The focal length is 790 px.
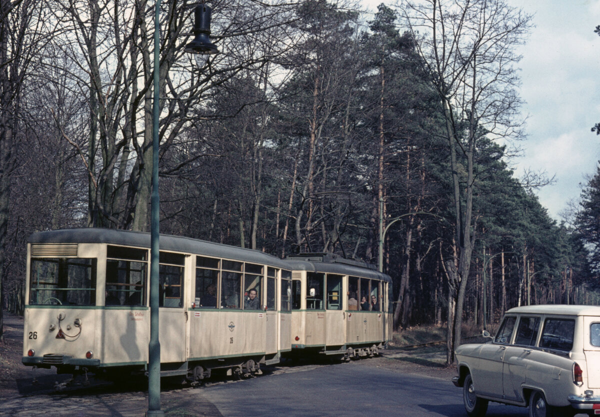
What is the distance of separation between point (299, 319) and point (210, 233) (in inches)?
726

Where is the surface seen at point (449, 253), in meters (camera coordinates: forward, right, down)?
(61.50, 11.57, 3.51)

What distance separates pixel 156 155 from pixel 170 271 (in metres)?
3.66

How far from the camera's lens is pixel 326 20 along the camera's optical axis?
30.8 meters

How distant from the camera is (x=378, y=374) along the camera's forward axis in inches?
876

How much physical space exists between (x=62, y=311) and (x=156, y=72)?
4.62 meters

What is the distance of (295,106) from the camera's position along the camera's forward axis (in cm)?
3759

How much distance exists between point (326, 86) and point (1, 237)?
17781 millimetres

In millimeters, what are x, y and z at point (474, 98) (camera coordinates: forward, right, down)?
(26344, 5784, -3643)

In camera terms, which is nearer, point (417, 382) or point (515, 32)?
point (417, 382)

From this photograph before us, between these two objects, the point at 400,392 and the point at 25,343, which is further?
the point at 400,392

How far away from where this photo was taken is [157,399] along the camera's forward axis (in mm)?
11602

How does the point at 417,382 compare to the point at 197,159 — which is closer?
the point at 417,382

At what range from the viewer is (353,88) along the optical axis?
37969 mm

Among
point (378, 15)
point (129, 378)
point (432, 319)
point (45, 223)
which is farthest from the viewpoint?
point (432, 319)

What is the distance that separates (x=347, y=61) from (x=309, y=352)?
16.2 metres

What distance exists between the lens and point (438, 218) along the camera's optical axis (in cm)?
5425

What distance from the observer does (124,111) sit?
22984 millimetres

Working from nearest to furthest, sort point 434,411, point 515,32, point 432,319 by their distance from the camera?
point 434,411, point 515,32, point 432,319

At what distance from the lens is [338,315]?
83.6 ft

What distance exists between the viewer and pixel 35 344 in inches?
557

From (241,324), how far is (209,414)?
20.3 feet

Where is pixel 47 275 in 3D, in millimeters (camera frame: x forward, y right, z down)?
(14539, -4621, 1223)
